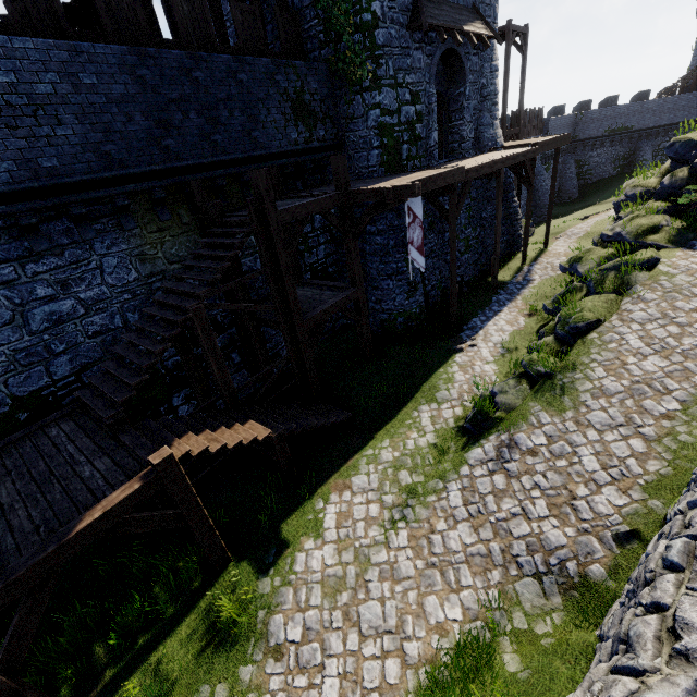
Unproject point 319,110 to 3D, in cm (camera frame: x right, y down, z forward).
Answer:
(-108, -889, 1302)

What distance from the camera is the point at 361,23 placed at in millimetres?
11586

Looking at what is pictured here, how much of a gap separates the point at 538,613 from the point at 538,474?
2.51 metres

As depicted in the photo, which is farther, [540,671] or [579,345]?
[579,345]

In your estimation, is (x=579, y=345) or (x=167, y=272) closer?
(x=579, y=345)

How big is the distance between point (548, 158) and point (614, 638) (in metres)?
42.7

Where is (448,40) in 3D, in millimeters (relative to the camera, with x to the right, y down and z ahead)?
(4052, -12511, 14172)

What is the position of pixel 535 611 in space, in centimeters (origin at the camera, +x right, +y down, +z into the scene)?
(310, 436, 578)

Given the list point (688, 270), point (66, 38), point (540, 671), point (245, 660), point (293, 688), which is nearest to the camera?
point (540, 671)

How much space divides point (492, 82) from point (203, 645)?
23.6m

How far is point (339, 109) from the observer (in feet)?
44.6

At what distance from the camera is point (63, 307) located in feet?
28.3

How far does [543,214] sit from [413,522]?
122 ft

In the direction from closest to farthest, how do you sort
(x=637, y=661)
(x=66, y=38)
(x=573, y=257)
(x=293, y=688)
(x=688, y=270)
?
(x=637, y=661), (x=293, y=688), (x=66, y=38), (x=688, y=270), (x=573, y=257)

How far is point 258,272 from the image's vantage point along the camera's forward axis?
351 inches

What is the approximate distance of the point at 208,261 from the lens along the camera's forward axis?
28.3 feet

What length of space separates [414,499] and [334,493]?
1869 mm

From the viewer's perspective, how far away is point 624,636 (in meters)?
3.29

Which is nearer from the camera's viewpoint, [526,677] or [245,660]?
[526,677]

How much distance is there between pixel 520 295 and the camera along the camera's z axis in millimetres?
16234

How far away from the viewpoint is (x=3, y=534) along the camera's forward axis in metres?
5.11

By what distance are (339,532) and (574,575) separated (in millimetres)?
4335

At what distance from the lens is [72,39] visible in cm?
812
